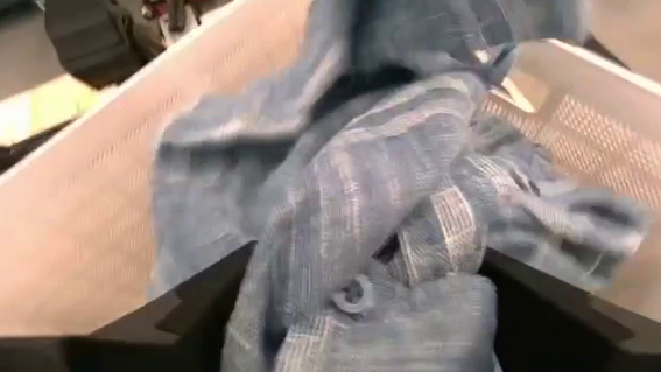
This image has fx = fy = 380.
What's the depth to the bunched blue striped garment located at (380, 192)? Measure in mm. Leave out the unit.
87
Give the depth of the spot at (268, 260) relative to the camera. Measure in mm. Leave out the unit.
84
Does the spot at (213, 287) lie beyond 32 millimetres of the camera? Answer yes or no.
yes
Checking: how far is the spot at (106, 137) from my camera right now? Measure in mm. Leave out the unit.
230
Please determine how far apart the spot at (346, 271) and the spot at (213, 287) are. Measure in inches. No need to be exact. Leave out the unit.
1
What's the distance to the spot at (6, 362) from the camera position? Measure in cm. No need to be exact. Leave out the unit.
3
